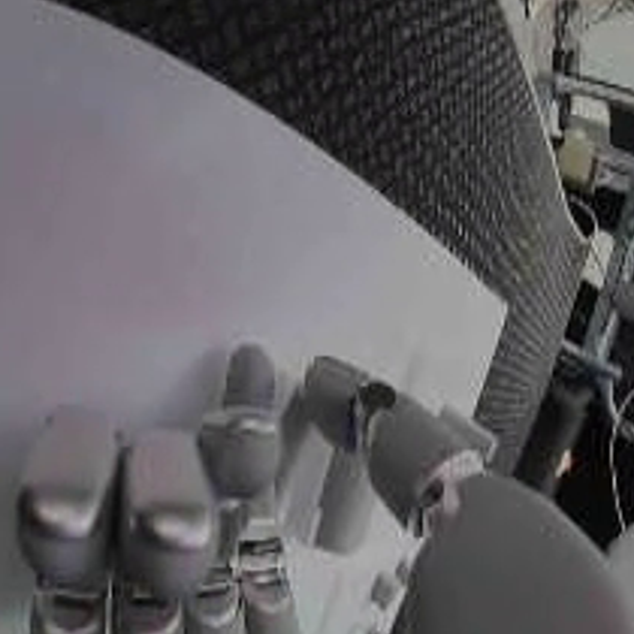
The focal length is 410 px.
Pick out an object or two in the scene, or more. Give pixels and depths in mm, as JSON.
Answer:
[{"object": "board", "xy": [52, 264], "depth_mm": 88}]

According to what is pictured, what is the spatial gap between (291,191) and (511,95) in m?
0.205

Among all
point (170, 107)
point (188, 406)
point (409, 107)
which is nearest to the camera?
point (170, 107)

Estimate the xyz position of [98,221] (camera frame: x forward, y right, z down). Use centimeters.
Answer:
(9.5, -5.4, -2.2)

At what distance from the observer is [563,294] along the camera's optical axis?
0.546m

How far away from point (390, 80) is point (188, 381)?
0.420 feet

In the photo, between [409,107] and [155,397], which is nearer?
[155,397]

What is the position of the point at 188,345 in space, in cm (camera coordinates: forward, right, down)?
(12.3, -3.9, 0.6)

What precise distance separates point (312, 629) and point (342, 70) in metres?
0.248

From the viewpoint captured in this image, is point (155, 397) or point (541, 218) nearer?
point (155, 397)

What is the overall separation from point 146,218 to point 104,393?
40 mm

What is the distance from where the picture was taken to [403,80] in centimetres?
17.4

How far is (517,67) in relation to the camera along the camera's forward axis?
10.03 inches

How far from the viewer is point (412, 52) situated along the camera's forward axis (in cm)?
17.3

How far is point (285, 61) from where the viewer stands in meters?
0.129

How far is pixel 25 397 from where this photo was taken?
0.286 ft

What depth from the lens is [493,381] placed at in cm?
38.4

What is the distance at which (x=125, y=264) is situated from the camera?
0.103m
